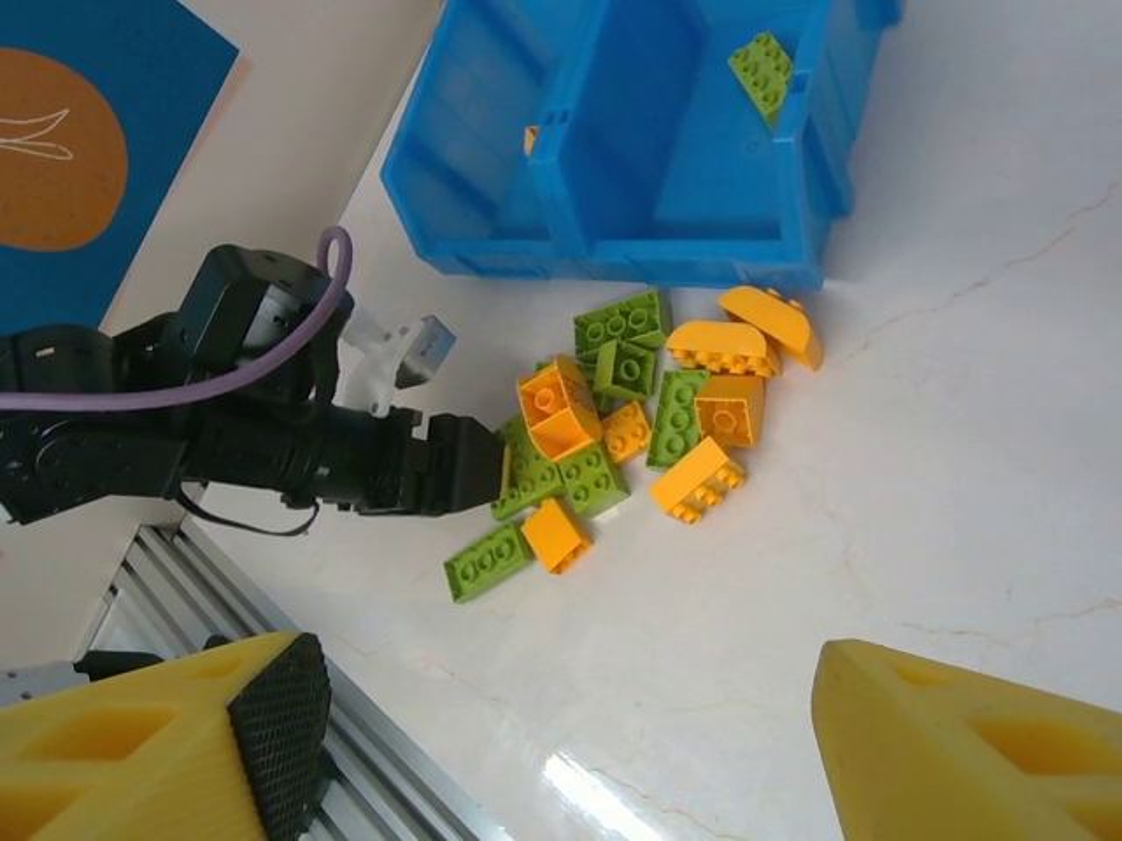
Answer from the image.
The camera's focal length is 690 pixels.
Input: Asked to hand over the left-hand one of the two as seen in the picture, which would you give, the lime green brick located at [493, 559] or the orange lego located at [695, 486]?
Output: The lime green brick
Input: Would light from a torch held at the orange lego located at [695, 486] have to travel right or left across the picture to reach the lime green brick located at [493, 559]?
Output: Left
